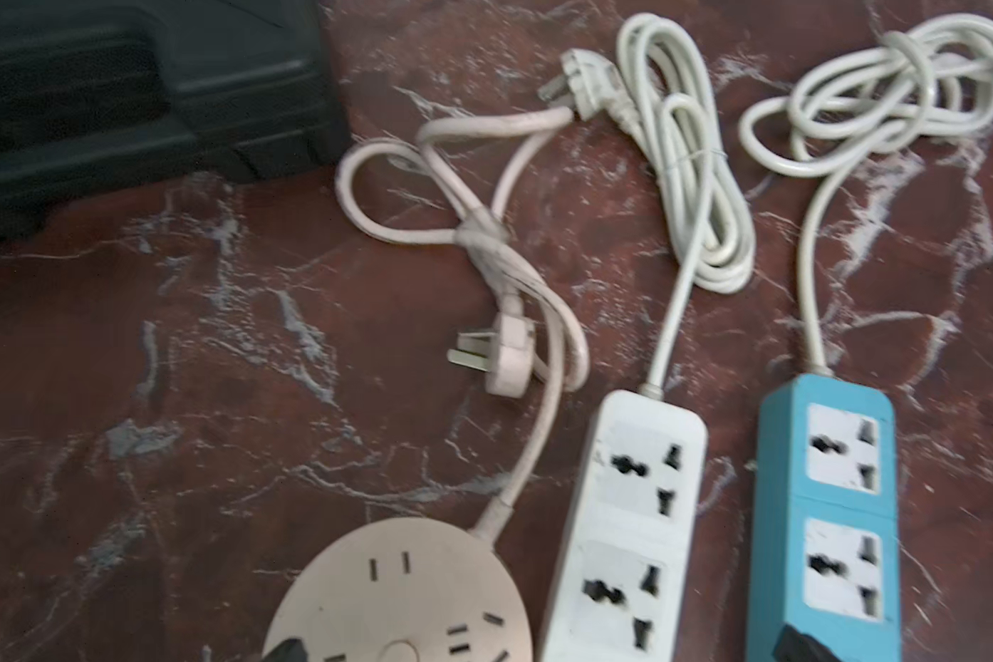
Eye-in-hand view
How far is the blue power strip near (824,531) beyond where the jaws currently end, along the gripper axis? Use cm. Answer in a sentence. Looking down the gripper's axis, the fingertips are behind the blue power strip near (824,531) by 9.6 centimetres.
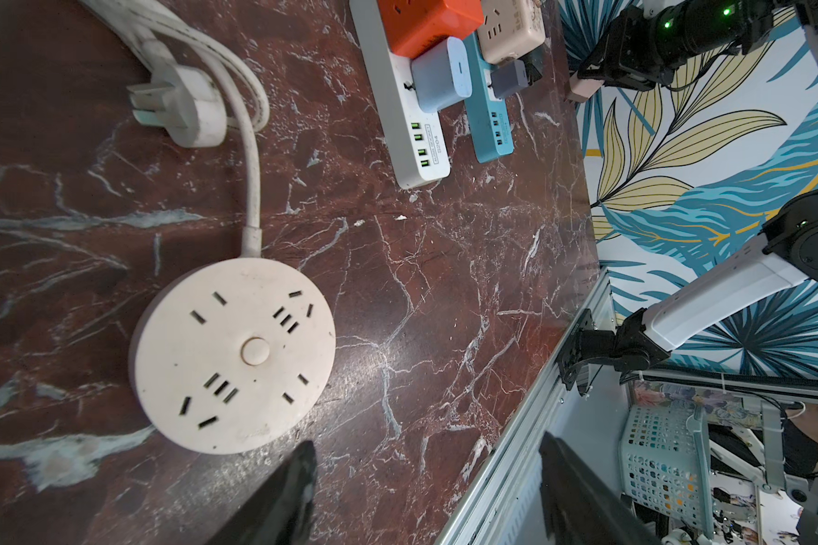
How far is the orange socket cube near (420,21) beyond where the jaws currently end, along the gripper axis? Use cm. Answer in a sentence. Looking down the gripper's axis, the fingertips are behind the orange socket cube near (420,21) by 23.2 centimetres.
